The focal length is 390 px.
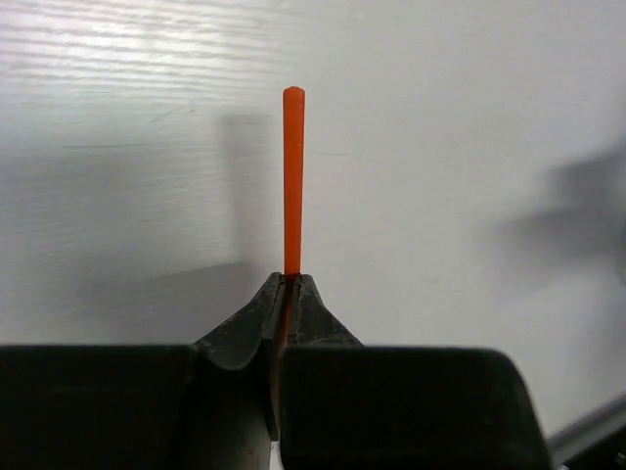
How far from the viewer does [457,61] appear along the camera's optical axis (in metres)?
0.204

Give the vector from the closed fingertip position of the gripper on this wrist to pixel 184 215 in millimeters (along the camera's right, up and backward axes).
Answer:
(-46, 26, -12)

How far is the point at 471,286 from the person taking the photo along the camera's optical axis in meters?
0.263

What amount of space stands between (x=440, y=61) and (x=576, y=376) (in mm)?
354

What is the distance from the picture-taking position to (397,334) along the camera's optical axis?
24.1 cm

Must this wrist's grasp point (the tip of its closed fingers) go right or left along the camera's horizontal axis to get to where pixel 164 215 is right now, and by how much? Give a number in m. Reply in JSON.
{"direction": "left", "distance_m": 0.053}

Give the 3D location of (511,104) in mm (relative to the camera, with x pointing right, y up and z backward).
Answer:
(125, 82, -231)

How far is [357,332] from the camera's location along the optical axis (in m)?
0.225

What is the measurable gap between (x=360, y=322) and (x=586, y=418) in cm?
37.1

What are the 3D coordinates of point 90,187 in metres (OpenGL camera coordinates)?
(-0.080, 0.019, -0.142)

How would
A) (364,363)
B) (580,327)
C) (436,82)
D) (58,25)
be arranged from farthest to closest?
(580,327), (436,82), (58,25), (364,363)

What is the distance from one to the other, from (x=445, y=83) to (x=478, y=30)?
0.113 ft

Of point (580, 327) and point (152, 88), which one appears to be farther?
point (580, 327)

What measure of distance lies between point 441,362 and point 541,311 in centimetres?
33.8

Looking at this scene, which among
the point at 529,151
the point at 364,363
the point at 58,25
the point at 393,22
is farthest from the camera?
the point at 529,151

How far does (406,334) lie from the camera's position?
245mm

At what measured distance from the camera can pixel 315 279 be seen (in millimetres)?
201

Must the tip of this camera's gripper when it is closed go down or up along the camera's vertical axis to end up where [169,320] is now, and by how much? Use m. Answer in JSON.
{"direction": "down", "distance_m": 0.020}

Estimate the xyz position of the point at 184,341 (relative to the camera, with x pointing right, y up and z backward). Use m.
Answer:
(-0.056, -0.047, -0.177)

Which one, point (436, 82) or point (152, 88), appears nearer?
point (152, 88)

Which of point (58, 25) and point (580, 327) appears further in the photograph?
point (580, 327)

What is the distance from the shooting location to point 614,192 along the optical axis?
0.316m

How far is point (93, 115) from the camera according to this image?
136 mm

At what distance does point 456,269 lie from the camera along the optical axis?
250 millimetres

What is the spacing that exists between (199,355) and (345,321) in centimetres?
18.5

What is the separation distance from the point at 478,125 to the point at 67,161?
21.0cm

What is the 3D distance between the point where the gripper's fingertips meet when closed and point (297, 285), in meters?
0.025
